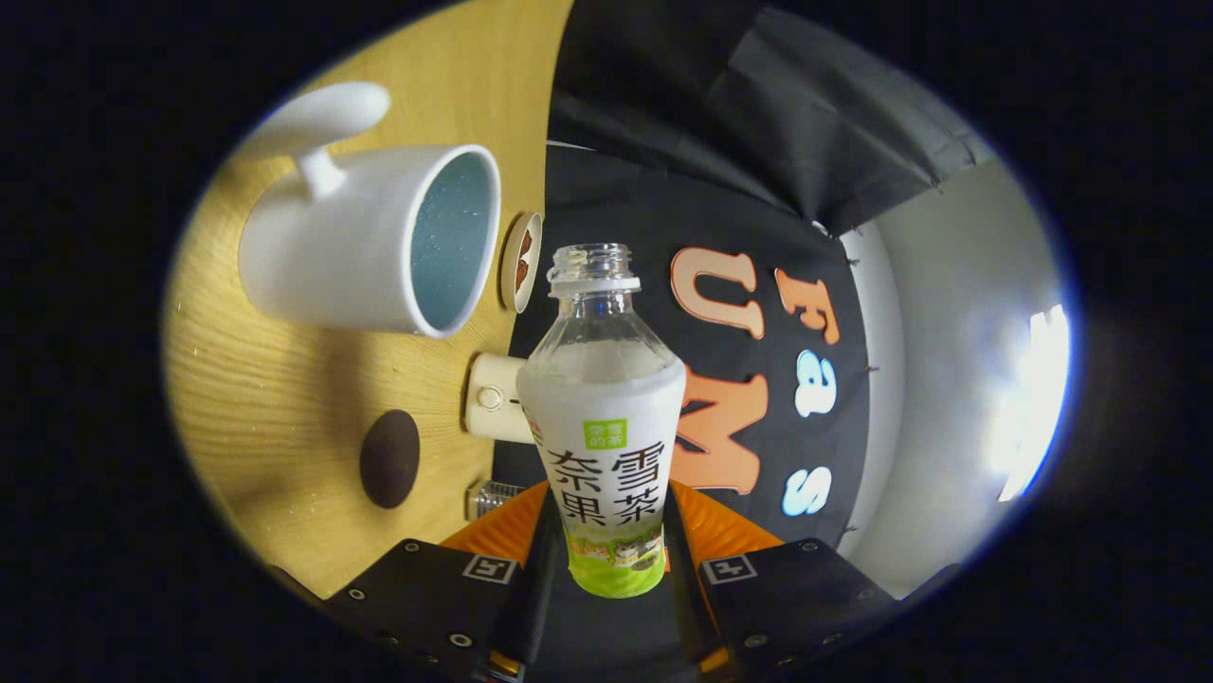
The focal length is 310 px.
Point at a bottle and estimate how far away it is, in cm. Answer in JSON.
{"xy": [600, 376], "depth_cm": 8.5}
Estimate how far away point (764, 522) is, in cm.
68.0
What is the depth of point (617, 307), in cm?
9.5
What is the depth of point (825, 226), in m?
1.14
